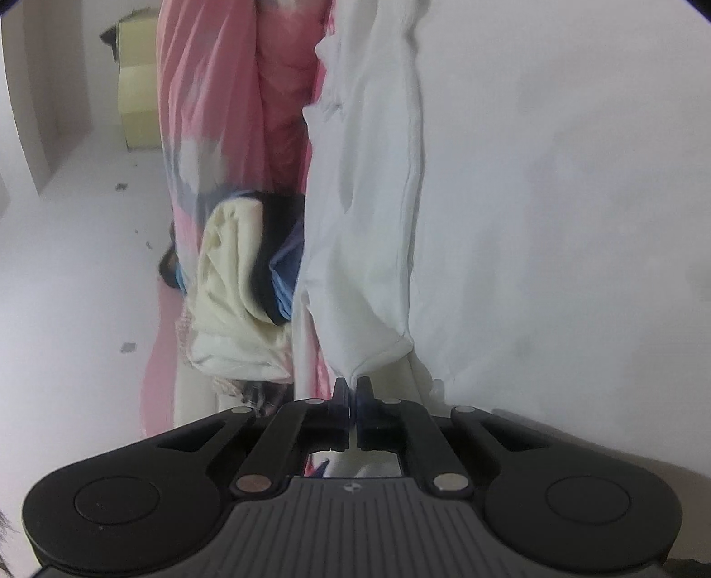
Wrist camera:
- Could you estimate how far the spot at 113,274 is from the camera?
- The spot at 113,274 sits about 149.2cm away.
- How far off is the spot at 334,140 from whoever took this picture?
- Depth: 38.9cm.
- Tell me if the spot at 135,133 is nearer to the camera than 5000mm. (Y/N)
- Y.
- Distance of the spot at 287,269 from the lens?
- Estimated at 53.8cm.
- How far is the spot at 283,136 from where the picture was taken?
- Maybe 66.8cm.
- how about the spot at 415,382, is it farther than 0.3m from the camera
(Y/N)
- N.
